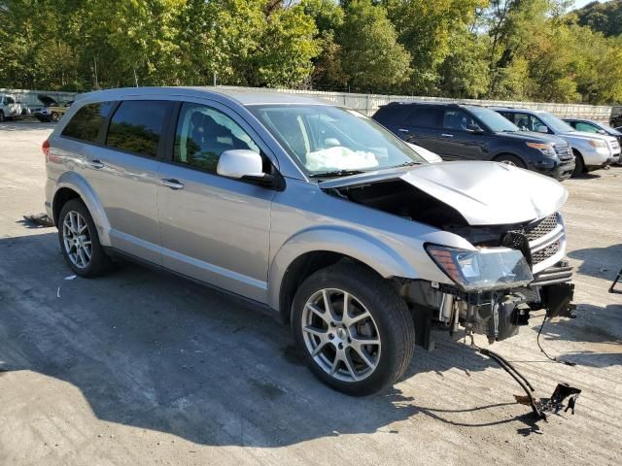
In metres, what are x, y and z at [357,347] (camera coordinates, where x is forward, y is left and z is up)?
(3.18, -0.28, -0.70)

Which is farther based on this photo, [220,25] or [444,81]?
[444,81]

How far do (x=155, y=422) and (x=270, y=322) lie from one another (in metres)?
1.49

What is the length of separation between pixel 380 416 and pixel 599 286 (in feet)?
11.7

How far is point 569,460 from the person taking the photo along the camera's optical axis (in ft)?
8.98

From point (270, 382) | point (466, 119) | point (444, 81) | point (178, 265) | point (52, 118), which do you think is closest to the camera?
point (270, 382)

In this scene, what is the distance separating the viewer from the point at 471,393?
3.36m

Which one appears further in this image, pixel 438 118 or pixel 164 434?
pixel 438 118

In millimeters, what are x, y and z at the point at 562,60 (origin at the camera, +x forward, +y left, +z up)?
(52344, -25285, 17362)

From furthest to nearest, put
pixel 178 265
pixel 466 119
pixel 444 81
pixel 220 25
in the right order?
pixel 444 81 > pixel 220 25 > pixel 466 119 > pixel 178 265

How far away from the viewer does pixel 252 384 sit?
339 centimetres

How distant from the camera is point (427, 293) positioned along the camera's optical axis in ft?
9.42

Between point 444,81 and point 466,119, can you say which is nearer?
point 466,119

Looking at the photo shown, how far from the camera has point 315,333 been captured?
335cm

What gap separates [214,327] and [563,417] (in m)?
2.56

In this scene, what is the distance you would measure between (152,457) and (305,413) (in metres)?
0.89

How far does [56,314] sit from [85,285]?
2.16 feet

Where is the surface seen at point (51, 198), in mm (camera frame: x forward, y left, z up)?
(5414, 2706, 359)

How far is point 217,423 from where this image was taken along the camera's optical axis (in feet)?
9.81

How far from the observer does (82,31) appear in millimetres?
33875

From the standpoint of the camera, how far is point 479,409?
3.19 meters

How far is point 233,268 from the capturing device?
3.77m

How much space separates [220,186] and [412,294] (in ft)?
5.30
